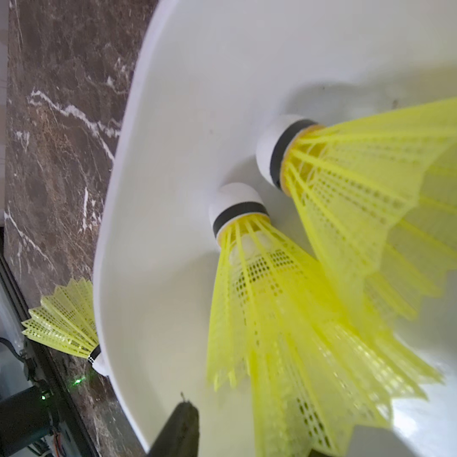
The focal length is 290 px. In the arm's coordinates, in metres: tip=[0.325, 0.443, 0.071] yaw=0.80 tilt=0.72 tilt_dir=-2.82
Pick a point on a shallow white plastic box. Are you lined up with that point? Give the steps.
Shallow white plastic box: pixel (189, 110)
Spot straight below the gripper: (312, 353)
Gap right in the image ≈ -0.029 m
Gap up in the image ≈ 0.096 m
Image right, in the arm's axes = (cos(yaw), sin(yaw)) = (cos(0.80), sin(0.80)) = (0.697, 0.717)
Image up, in the arm's axes = (-sin(yaw), cos(yaw)) = (-0.717, 0.697)
Move = gap right · image right + gap up · image up = -0.029 · (0.697, 0.717) + 0.096 · (-0.717, 0.697) = (-0.089, 0.046) m
Target = tip + move = (0.325, 0.443) + (-0.089, 0.046) = (0.236, 0.489) m
Distance to move = √((-0.089)² + 0.046²) = 0.100 m
Lined up (within 0.02 m)? 0.100 ≥ 0.02, so no
